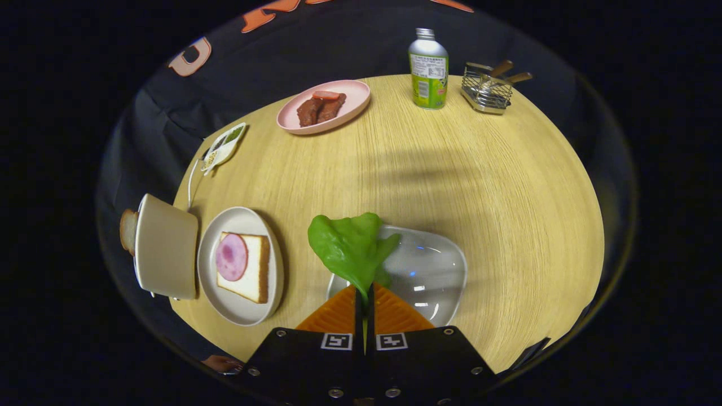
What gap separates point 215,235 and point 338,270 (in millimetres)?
268

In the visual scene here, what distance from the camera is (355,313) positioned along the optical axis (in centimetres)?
9.5

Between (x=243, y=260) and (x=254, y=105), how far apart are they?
75.0 centimetres

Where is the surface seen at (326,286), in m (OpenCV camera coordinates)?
(-0.047, 0.105, 0.201)

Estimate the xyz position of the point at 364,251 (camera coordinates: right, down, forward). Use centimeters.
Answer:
(-0.2, 3.9, 15.0)

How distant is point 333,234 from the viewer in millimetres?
148

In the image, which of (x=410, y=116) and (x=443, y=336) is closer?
(x=443, y=336)

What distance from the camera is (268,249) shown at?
221 mm

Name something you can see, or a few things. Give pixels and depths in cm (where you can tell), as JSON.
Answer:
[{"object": "round wooden table", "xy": [479, 180], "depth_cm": 20.4}, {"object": "small white dish", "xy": [224, 146], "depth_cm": 36.2}, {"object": "clear glass tray", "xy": [434, 270]}, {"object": "pink plate", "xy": [350, 110]}, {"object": "green-labelled bottle", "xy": [428, 70]}, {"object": "beige toaster", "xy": [166, 254]}]

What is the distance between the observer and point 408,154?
0.796 feet

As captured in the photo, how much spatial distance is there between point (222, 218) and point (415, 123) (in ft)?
1.220

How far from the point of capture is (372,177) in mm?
241

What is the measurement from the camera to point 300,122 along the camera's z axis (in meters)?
0.299

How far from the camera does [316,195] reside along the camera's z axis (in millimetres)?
252

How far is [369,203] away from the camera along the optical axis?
228mm

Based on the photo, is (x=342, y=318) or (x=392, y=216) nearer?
(x=342, y=318)

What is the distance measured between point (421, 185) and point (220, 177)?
0.436 metres

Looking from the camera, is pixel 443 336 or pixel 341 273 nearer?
pixel 443 336
